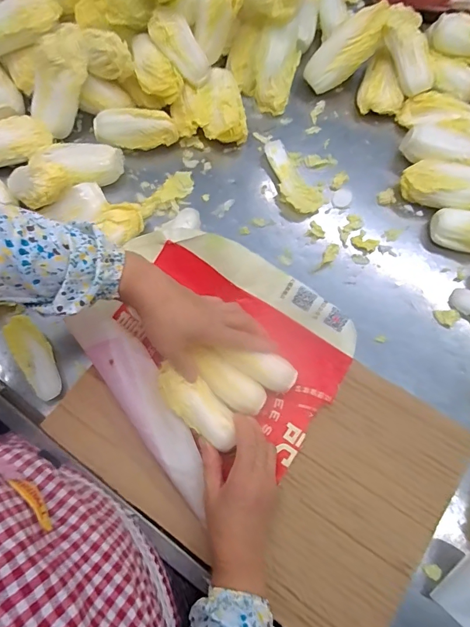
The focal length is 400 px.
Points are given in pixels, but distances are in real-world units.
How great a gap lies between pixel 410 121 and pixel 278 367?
0.411m

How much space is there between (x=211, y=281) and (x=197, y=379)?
12.5cm

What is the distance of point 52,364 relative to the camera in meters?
0.455

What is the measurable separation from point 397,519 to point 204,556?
0.211m

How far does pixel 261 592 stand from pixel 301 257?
37.8 cm

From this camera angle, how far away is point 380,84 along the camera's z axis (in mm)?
575

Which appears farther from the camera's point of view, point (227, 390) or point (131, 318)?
point (131, 318)

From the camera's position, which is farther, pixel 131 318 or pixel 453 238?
pixel 453 238

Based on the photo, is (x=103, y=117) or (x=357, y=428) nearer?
(x=357, y=428)

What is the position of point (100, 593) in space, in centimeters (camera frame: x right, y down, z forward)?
(-8.1, 16.7, 22.8)

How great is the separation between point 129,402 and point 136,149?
1.136 feet

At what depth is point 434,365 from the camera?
49.9cm

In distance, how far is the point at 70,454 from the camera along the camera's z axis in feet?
1.382

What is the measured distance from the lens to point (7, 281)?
1.033 feet

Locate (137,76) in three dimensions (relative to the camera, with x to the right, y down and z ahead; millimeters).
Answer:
(-127, -304, 523)

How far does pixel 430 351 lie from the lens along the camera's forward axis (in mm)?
504

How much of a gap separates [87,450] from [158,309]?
193 mm

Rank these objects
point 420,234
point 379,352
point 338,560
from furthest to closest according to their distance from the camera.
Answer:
point 420,234 → point 379,352 → point 338,560

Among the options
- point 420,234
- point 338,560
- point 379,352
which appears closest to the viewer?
point 338,560

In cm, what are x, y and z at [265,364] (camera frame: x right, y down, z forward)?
(3.2, 5.6, 43.5)

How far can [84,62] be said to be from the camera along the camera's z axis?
51.7 cm

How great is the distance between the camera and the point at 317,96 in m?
0.606

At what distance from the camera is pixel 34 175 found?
44.0cm
